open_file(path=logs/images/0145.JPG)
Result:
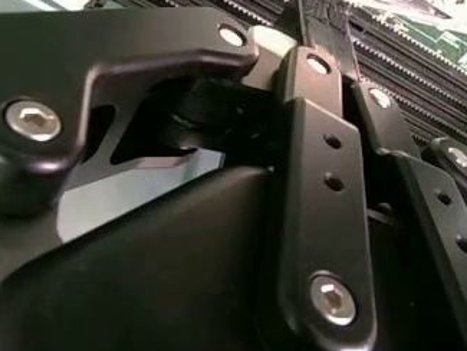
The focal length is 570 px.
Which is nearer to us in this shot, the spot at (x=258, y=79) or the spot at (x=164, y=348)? The spot at (x=164, y=348)
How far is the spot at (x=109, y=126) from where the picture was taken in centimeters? Approx. 10.0 centimeters
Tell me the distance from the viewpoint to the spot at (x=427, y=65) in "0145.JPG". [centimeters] Approx. 17.6 centimeters
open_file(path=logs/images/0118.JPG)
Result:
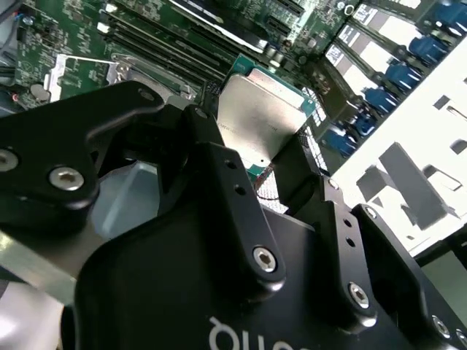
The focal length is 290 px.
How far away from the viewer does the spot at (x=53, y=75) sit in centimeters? Approx. 26.9 centimeters
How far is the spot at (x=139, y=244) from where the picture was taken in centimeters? Approx. 6.4 centimeters
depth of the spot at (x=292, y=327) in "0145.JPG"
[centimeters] Approx. 6.5 centimeters
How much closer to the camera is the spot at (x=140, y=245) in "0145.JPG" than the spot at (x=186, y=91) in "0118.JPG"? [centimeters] 25.4 centimeters
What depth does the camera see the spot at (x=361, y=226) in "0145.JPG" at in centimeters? Approx. 8.4 centimeters
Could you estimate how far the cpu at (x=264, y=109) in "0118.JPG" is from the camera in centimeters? Approx. 14.4 centimeters
